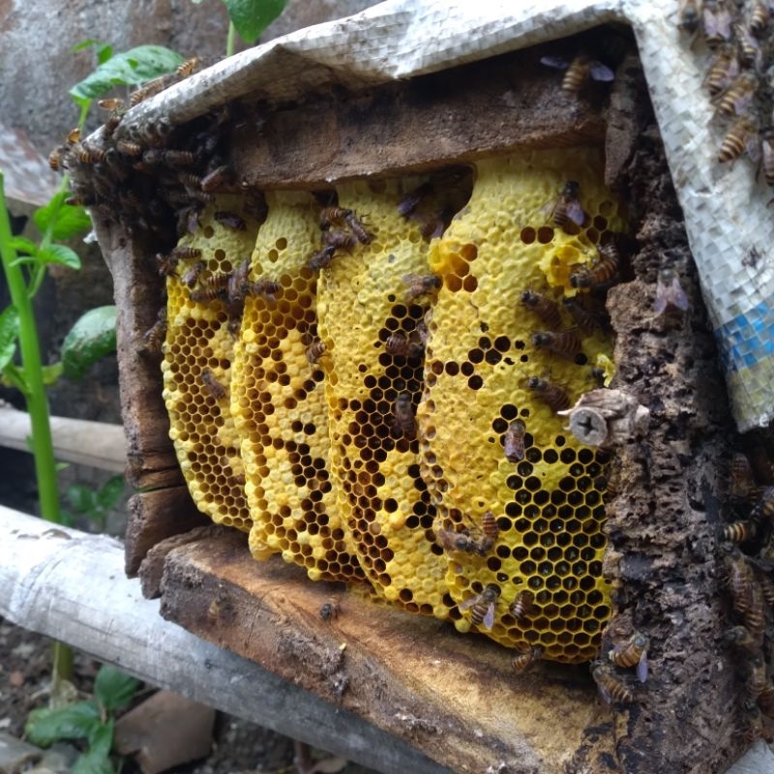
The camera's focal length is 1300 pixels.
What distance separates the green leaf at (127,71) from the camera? The green leaf at (127,71) sits 54.5 centimeters from the camera.
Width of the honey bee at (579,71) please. Edge to edge, the honey bee at (579,71) spans 1.8 centimeters.
